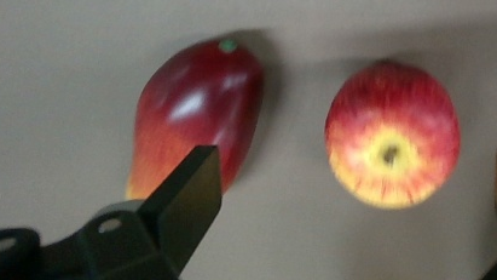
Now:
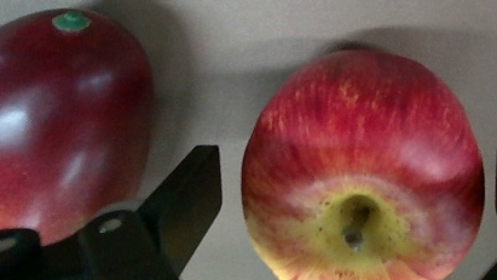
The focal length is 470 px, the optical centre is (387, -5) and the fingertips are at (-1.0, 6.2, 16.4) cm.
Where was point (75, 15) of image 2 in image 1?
[229, 42]
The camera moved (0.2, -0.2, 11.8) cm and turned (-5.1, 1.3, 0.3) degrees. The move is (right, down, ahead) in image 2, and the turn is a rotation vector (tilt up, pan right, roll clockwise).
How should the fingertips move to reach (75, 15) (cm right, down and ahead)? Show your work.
Same point in image 1: (229, 42)
Lens distortion: small
With the camera's turn undone = (229, 42) rotated by (5.1, -1.3, -0.3) degrees = (218, 1)
Shift in x = 218 - 75 = 143 px
Pixels from centre = 218 - 387 = -169 px
Depth = (focal length * move right - pixels from centre * move ahead) / shift = (470 * 0.2 - (-169) * 11.8) / 143 = (94 - (-1994.2)) / 143 = 2088.2 / 143 = 14.6 cm
Right of the camera = (x - centre x) * depth / focal length = (75 - 387) * 14.6 / 470 = -9.7 cm
Down from the camera = (y - centre y) * depth / focal length = (15 - (-5)) * 14.6 / 470 = 0.6 cm
From the fingertips = (right, down, depth) - fingertips = (-9.7, 0.6, 14.6) - (-1.0, 6.2, 16.4) = (-8.7, -5.6, -1.8) cm
Between the fingers? no
